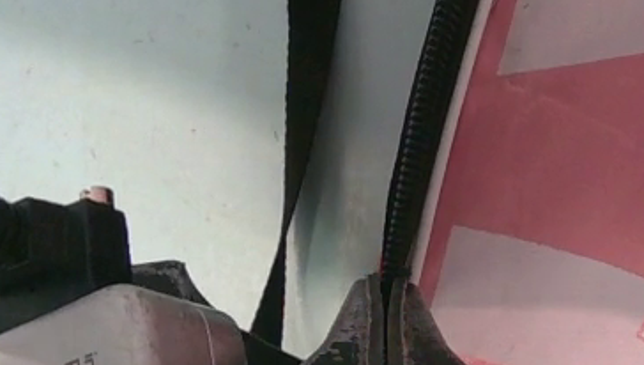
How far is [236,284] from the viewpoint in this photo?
0.305 meters

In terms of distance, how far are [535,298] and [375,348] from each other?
11.4 centimetres

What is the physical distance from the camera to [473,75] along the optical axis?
198mm

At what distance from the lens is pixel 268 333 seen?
292 mm

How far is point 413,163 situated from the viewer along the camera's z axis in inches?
6.88

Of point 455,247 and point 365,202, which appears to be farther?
point 365,202

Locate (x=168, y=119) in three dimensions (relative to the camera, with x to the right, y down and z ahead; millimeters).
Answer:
(-58, -24, 303)

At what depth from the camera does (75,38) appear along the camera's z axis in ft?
1.055

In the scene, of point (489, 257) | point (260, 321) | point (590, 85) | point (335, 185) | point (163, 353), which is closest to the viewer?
point (163, 353)

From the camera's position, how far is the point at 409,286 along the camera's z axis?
0.438 ft

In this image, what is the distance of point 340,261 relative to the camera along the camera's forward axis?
272 mm

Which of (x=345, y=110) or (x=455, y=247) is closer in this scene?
(x=455, y=247)

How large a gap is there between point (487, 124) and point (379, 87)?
0.179 ft

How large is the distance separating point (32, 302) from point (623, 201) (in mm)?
141

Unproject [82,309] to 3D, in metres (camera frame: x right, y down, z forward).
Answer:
(-0.032, 0.017, 0.106)

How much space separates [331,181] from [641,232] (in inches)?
4.35

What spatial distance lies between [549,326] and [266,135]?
12.2 centimetres

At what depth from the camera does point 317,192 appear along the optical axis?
271mm

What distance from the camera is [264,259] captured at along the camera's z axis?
0.294 meters

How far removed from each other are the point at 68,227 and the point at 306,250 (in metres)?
0.170

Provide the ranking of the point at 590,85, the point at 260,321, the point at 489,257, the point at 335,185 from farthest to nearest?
the point at 260,321 > the point at 335,185 > the point at 489,257 > the point at 590,85

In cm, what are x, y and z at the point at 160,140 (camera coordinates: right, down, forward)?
(-6.3, -1.6, 30.9)

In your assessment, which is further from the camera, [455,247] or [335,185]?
[335,185]
